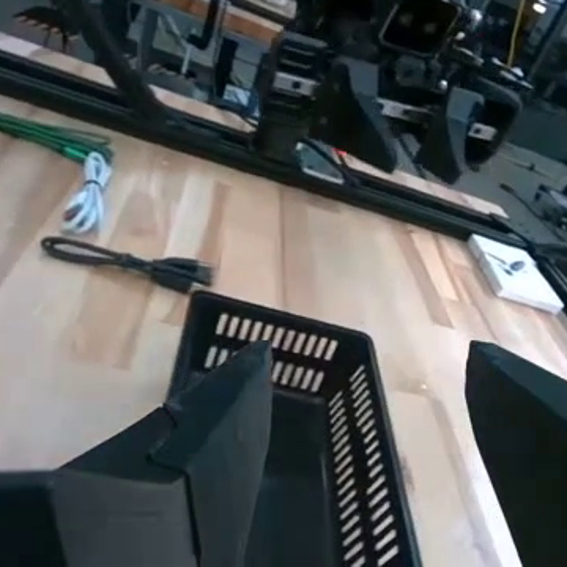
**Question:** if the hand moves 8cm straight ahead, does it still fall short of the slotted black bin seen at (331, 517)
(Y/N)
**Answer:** Y

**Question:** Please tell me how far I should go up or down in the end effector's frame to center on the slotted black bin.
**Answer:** down 15.3cm

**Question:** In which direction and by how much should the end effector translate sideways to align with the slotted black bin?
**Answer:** left 1.1cm

